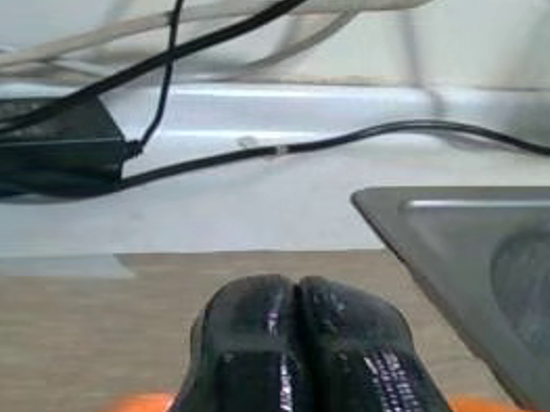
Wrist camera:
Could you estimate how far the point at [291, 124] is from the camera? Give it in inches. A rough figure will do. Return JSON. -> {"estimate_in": 22}
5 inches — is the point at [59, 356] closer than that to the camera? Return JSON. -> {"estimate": false}
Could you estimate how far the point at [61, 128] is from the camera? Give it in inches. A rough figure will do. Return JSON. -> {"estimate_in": 18}
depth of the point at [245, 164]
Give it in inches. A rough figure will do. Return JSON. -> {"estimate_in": 20}
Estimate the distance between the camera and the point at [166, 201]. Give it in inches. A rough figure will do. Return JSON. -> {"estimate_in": 18}
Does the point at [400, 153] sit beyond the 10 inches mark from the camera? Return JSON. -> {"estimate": true}
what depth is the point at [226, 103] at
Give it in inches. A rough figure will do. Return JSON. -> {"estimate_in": 21}
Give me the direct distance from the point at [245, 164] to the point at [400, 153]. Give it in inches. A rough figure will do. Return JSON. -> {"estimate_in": 5}
